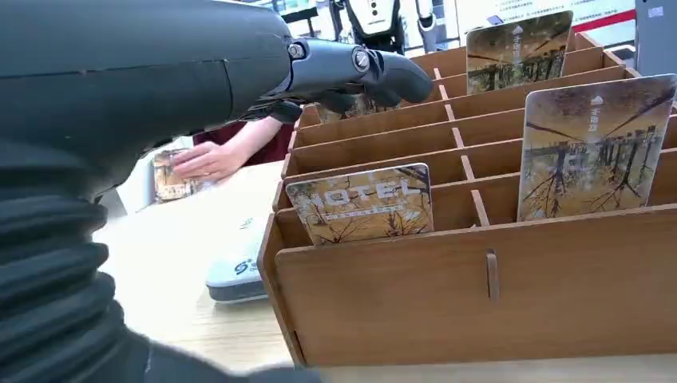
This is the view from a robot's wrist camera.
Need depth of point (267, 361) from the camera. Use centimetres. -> 18.8
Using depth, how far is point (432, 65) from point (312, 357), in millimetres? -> 199
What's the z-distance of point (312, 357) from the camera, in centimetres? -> 17.1
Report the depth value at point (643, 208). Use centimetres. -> 12.1
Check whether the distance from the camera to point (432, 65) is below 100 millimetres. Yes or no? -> No.
